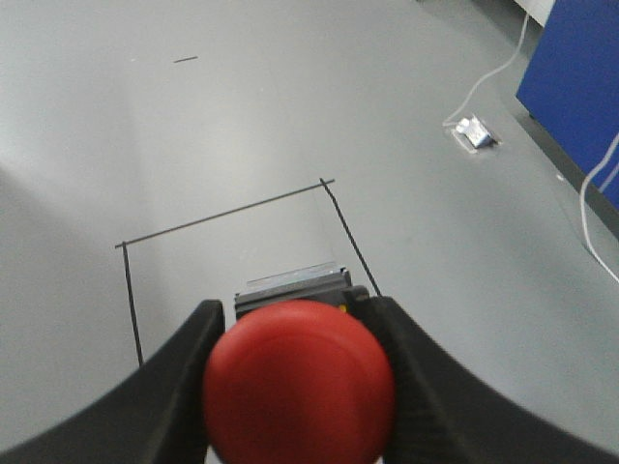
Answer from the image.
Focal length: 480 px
Checking the black tape square at pixel <227, 216> against the red mushroom-head push-button switch at pixel <298, 388>, the one with less depth is the red mushroom-head push-button switch.
The spot at pixel <173, 424> has a depth from the camera of 71 mm.
In camera coordinates, the spot at pixel <406, 362> has a depth of 91 mm.
Of the spot at pixel <526, 449> and the spot at pixel <302, 307>, the one in front from the camera's view is the spot at pixel <526, 449>.
